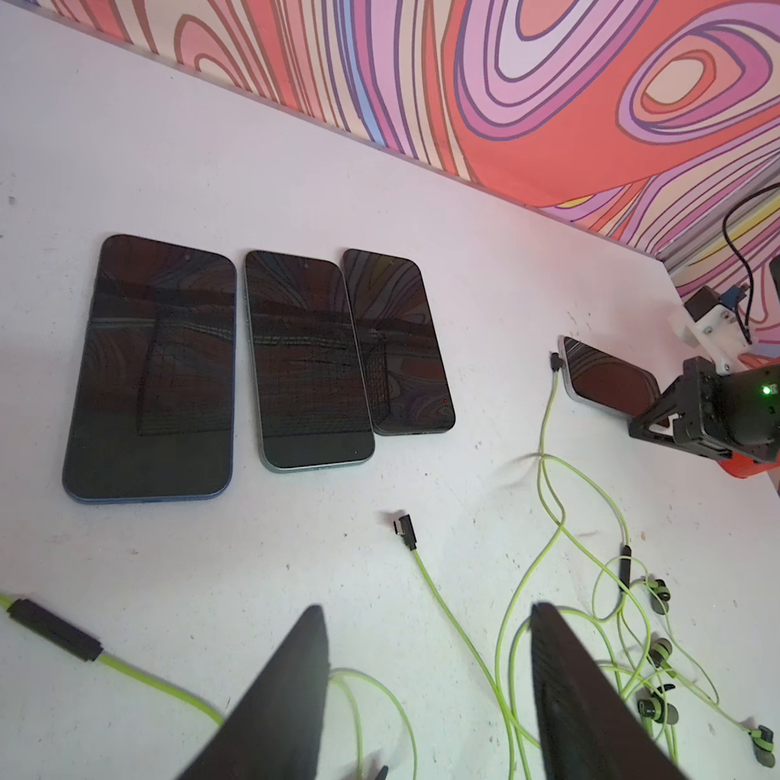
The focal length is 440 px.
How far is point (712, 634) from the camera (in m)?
0.382
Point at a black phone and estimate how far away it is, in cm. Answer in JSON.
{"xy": [306, 364], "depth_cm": 28.6}
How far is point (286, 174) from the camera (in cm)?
36.4
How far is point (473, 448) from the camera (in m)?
0.337
